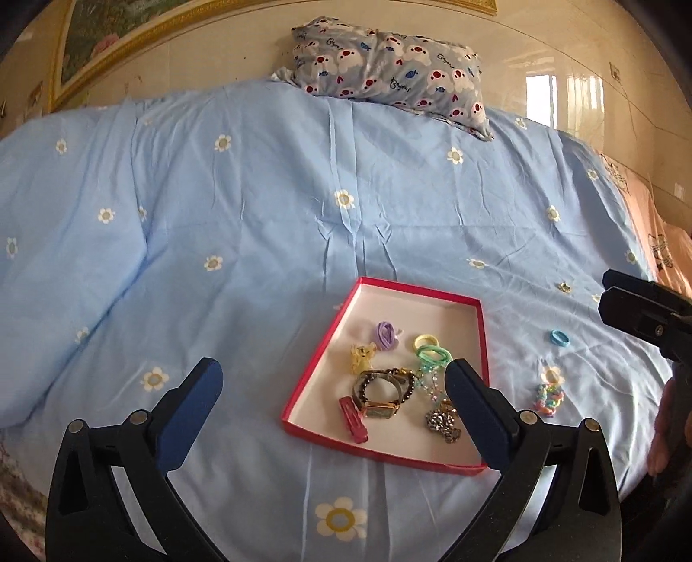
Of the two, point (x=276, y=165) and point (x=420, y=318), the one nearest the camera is point (x=420, y=318).
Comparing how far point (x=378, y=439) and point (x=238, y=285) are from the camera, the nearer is point (x=378, y=439).
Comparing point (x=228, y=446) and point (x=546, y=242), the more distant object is point (x=546, y=242).
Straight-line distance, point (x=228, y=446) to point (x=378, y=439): 6.4 inches.
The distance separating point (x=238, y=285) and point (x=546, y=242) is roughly 29.8 inches.
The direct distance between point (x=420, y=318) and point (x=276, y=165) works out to 17.5 inches.
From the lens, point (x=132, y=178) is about 21.7 inches away.
